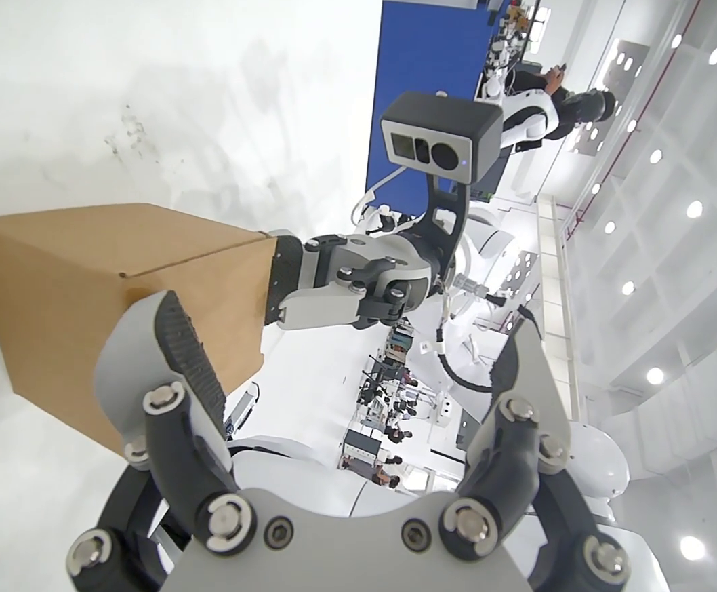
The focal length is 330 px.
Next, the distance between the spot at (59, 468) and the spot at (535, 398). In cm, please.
23.8
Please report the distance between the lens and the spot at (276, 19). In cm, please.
23.2
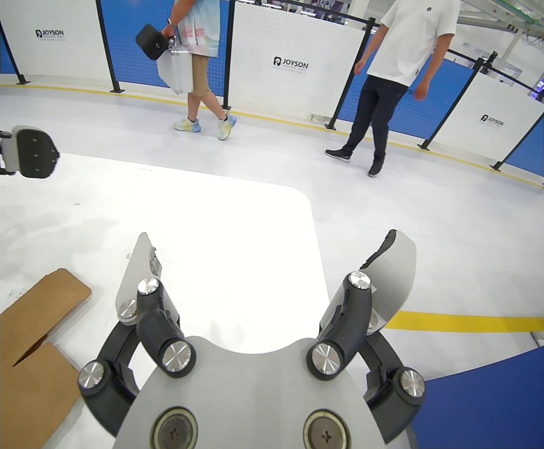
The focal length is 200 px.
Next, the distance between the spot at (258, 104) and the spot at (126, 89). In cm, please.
167.6
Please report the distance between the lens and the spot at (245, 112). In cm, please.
261.3
